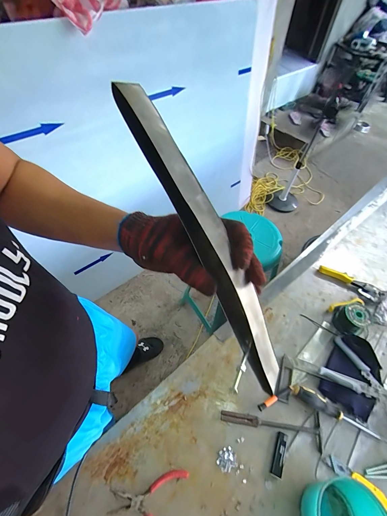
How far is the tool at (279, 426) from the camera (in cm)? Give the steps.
Edges: (221, 410), (322, 444)
Physical size across the line of sight ~ 23.6 cm
Apparent size = sqrt((322 - 221)**2 + (444 - 410)**2) = 107 px
Focal length ~ 260 px
Distance = focal length * physical size / apparent size = 260 * 23.6 / 107 = 57.3 cm
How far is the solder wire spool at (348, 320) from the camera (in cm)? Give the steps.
Edges: (331, 318), (370, 318)
Physical size across the line of sight ~ 10.9 cm
Apparent size = 370 - 331 = 39 px
Distance = focal length * physical size / apparent size = 260 * 10.9 / 39 = 72.7 cm
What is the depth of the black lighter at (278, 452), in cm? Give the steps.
Edges: (283, 432), (275, 477)
Physical size across the line of sight ~ 9.6 cm
Apparent size = sqrt((283 - 275)**2 + (477 - 432)**2) = 46 px
Distance = focal length * physical size / apparent size = 260 * 9.6 / 46 = 54.3 cm
